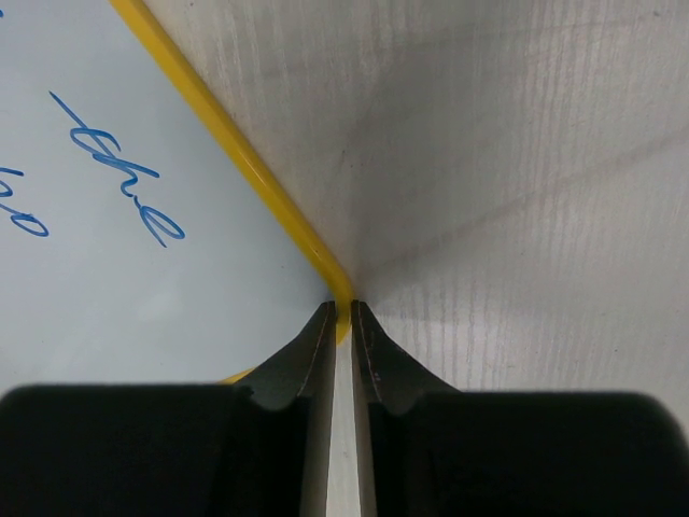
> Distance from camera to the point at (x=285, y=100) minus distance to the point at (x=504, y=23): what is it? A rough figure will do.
Approximately 2 centimetres
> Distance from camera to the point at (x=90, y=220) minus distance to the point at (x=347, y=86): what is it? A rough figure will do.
Approximately 5 centimetres
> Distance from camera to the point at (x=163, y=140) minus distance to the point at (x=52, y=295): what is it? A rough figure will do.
Approximately -5 centimetres
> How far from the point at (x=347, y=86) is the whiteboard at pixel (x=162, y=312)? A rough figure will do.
Approximately 12 centimetres
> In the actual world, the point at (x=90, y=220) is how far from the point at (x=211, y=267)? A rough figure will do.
Approximately 5 centimetres
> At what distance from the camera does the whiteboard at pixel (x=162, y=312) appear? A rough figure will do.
Approximately 18 centimetres
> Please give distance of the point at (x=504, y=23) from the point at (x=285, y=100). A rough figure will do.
Approximately 6 centimetres
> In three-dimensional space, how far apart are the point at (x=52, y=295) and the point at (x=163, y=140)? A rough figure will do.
Approximately 11 centimetres
